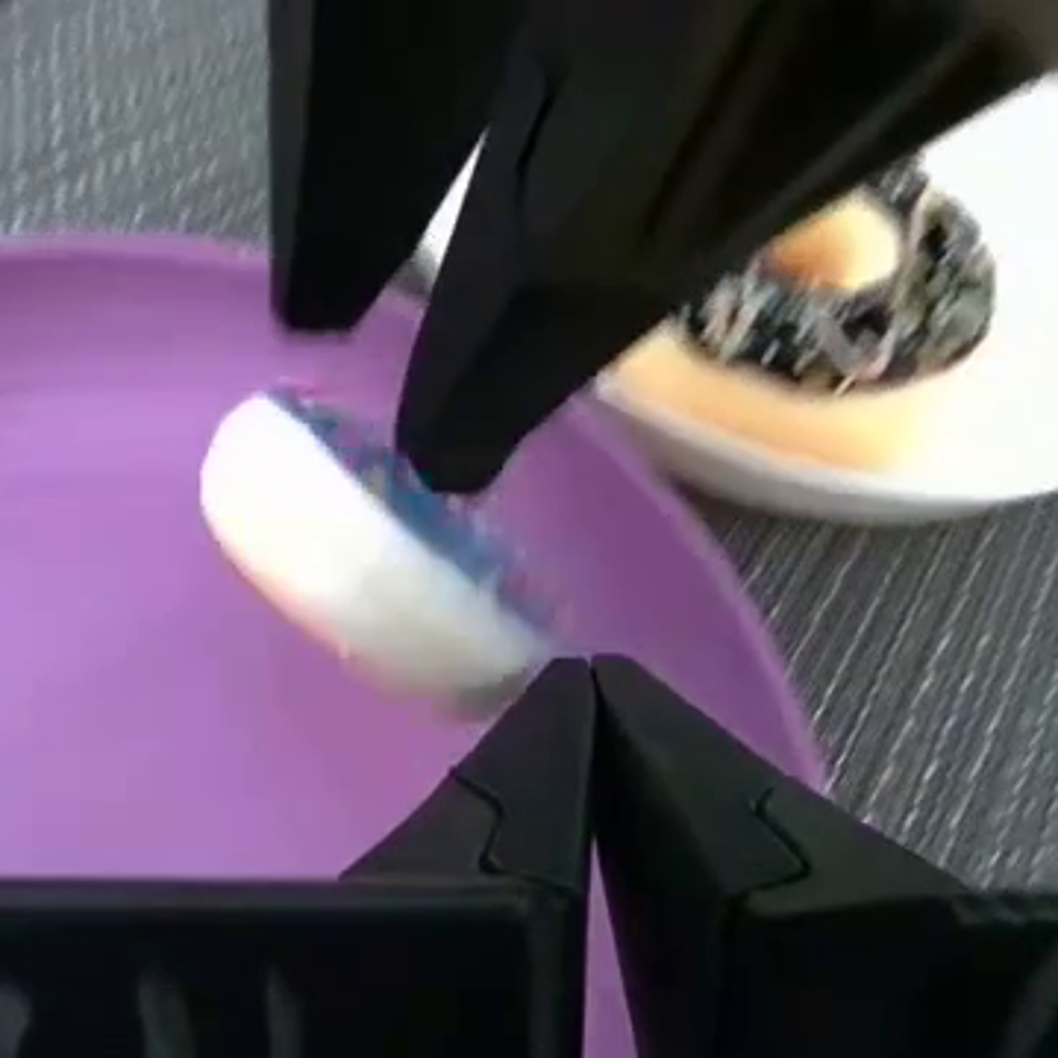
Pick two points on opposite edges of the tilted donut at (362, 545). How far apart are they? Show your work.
Actual span ≈ 2.0 cm
Opposite edges: (306, 632), (431, 492)
Span in pixels = √((431 - 306)² + (632 - 492)²) = 188 px
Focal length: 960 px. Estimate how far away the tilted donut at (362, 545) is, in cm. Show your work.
Depth = focal length · actual span / span in pixels = 960 · 2.0 / 188 = 10.2 cm
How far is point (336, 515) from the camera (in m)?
0.096
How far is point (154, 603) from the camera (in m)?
0.144
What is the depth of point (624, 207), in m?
0.081
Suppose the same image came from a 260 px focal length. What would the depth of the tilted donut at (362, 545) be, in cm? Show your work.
Depth = focal length · actual span / span in pixels = 260 · 2.0 / 188 = 2.8 cm
